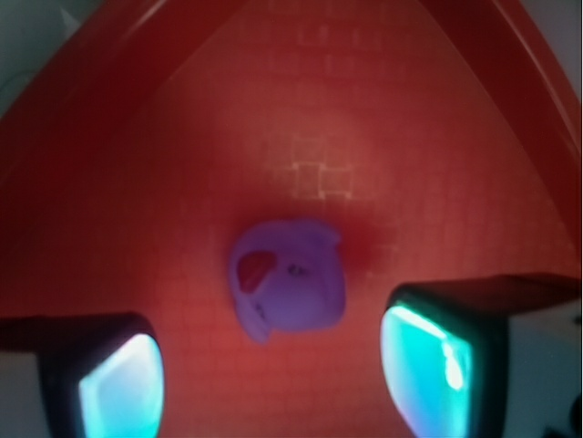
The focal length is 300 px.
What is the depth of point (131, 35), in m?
0.066
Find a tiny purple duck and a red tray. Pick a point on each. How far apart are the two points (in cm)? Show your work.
Tiny purple duck: at (290, 286), depth ~ 7.4 cm
Red tray: at (383, 109), depth ~ 8.9 cm
Offset across the image ~ 5.7 cm
Depth offset = 8.9 - 7.4 = 1.5 cm
Straight-line distance = sqrt(offset across the image**2 + depth offset**2) = sqrt(5.7**2 + 1.5**2) = 5.9 cm
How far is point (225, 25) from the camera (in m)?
0.080
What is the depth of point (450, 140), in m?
0.093
